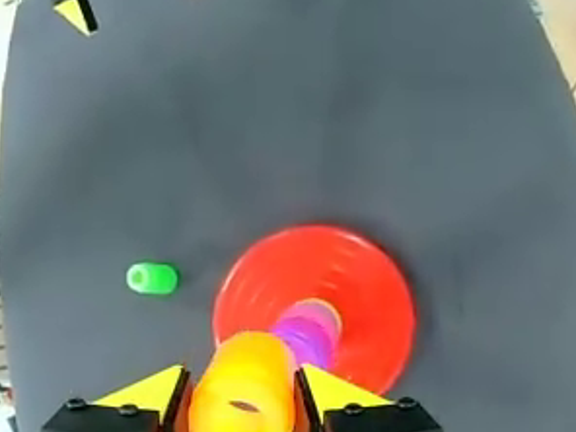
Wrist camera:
In this image, the depth of the point at <36, 203> is roughly 41.5 centimeters.
Between the point at <374, 306> and the point at <96, 80>, the lens is nearest to the point at <374, 306>.
The distance separating the point at <530, 261> and the point at <36, 203> is roughly 52.4 centimeters.
The distance separating the point at <374, 306> and the point at <209, 158> is roughly 20.6 centimeters.
When the point at <209, 158> and the point at <530, 261> are compared by camera distance, the farther is the point at <209, 158>.
The distance of the point at <96, 80> from the point at <18, 296> is about 27.3 centimeters.
Measured from the camera, the point at <18, 296> is 39.8 centimeters away.
The camera is separated from the point at <353, 14> by 39.6 centimeters.
